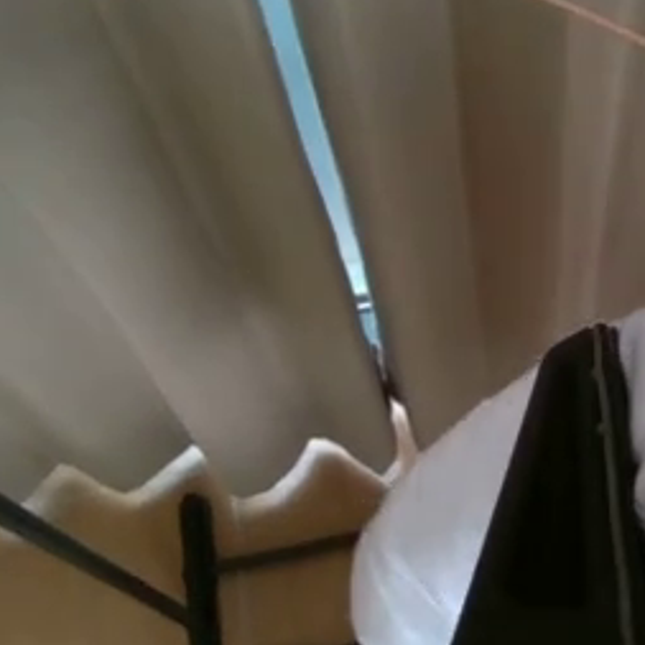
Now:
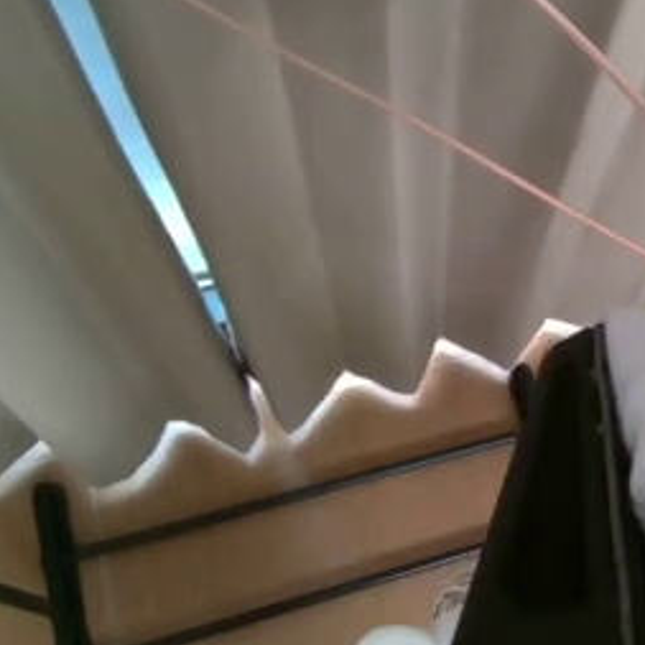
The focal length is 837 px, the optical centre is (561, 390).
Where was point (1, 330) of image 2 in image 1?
[167, 321]
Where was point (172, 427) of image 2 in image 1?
[314, 444]
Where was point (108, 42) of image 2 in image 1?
out of view
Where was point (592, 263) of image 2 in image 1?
out of view
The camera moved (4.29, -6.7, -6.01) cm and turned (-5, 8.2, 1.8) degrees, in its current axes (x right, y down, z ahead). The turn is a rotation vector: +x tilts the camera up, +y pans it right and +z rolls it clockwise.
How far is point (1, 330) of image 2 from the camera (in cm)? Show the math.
Match in image 1: (167, 321)
Lens distortion: small
Without the rotation = (167, 321) rotated by (5, -8.2, -1.8) degrees = (0, 253)
Parallax in y = 253 - 330 = -77 px
Pixels from centre = 253 - 390 = -137 px
Depth = (focal length * move down - pixels from centre * move ahead) / parallax = (837 * (-6.7) - (-137) * (-6.01)) / (-77) = (-5607.9 - 823.37) / (-77) = -6431.27 / (-77) = 83.5 cm
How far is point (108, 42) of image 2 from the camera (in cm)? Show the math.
Match in image 1: out of view, so can't triangulate
Depth: about 55.0 cm
